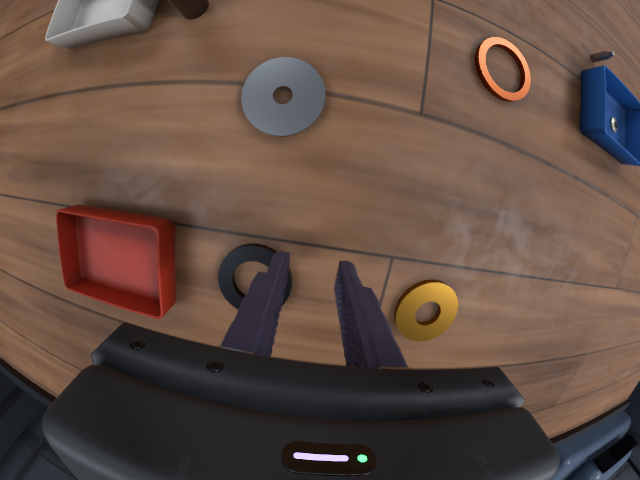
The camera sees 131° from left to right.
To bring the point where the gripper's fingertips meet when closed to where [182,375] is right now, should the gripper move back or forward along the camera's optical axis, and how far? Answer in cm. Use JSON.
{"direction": "back", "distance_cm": 14.9}

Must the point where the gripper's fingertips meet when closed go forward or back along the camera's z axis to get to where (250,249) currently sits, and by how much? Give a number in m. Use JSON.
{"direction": "forward", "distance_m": 0.027}

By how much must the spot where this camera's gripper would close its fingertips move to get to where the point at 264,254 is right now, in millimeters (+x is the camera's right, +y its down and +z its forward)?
(-42, -11, 28)

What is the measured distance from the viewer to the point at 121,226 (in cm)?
23.0

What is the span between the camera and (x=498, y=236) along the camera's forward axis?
24.5 centimetres

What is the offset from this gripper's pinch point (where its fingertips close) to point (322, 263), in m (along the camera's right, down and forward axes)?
(0.008, -0.002, 0.040)

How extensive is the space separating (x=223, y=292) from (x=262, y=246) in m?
0.059

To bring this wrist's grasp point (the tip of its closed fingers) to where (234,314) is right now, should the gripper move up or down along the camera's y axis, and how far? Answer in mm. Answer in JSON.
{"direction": "down", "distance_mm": 50}

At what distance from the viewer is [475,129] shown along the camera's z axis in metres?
0.217

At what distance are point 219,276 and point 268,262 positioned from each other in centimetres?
4.8

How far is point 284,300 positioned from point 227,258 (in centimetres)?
6.3

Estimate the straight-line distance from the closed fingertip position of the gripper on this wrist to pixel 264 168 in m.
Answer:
0.094

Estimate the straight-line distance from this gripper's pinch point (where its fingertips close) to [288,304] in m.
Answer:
0.067

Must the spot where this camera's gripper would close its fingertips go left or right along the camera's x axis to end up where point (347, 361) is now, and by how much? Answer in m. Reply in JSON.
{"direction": "right", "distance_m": 0.019}

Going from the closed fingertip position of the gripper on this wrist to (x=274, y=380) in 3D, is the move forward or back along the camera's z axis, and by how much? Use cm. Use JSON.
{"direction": "back", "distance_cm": 14.2}

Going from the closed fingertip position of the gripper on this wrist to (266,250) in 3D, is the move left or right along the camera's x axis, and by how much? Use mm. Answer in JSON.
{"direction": "left", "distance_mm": 40}

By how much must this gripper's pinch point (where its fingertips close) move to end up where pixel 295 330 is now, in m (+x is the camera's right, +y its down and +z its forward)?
(-0.019, 0.066, 0.058)

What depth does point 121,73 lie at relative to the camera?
0.628 feet

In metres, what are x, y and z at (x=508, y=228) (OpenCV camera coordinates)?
(0.195, -0.012, 0.243)

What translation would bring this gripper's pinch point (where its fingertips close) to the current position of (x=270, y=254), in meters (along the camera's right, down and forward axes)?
(-0.037, -0.011, 0.028)
